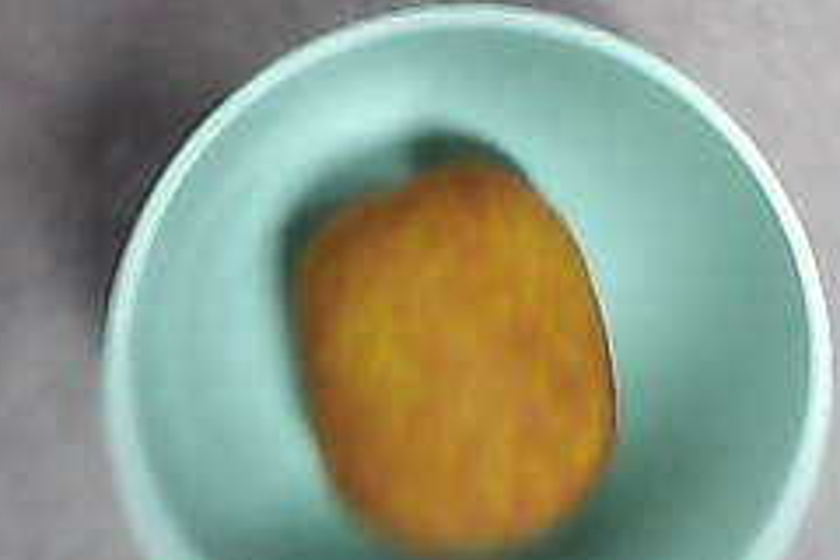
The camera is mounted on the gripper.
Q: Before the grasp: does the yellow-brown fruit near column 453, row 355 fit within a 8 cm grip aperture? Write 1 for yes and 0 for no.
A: 1
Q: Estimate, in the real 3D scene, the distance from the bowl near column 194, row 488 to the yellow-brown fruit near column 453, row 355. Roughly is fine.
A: 5 cm
